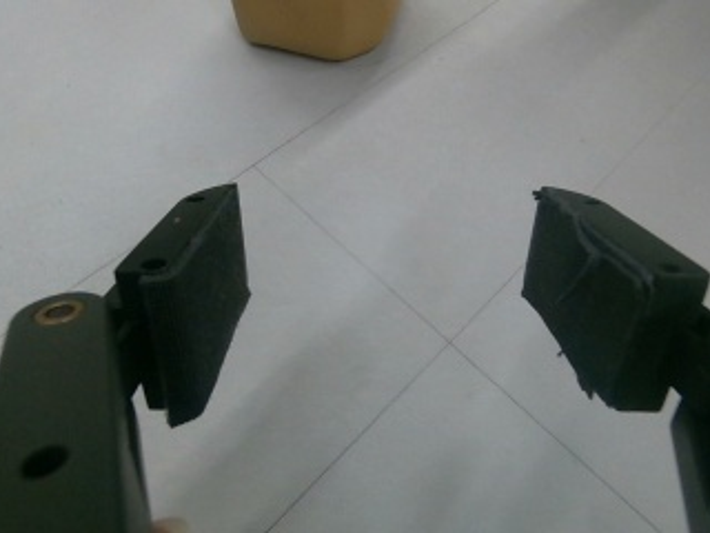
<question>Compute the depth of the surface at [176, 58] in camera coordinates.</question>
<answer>Somewhere near 19.9 centimetres.</answer>
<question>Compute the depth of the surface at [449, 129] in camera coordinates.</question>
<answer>Somewhere near 18.5 centimetres.</answer>
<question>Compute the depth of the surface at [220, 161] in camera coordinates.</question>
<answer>Somewhere near 17.4 centimetres.</answer>
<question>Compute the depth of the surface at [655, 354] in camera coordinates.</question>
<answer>Somewhere near 7.8 centimetres.</answer>
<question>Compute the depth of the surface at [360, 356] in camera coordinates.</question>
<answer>Somewhere near 14.1 centimetres.</answer>
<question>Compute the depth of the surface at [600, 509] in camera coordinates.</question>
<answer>Somewhere near 12.3 centimetres.</answer>
